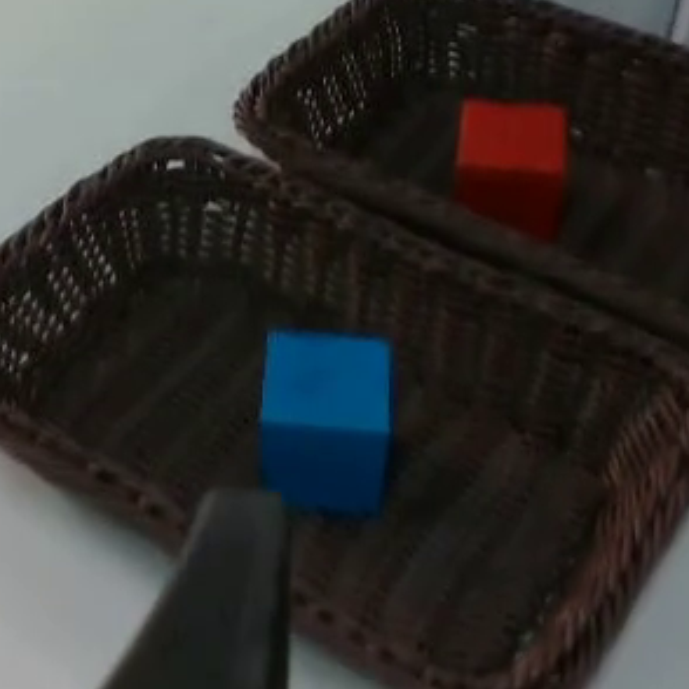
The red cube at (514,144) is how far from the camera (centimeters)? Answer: Depth: 66.4 centimeters.
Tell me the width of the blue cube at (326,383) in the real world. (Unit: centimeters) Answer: Approximately 4.9 centimeters.
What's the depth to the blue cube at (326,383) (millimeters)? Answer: Close to 550 millimeters.
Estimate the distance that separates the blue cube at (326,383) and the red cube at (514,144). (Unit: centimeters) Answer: It comes to 17.6 centimeters.
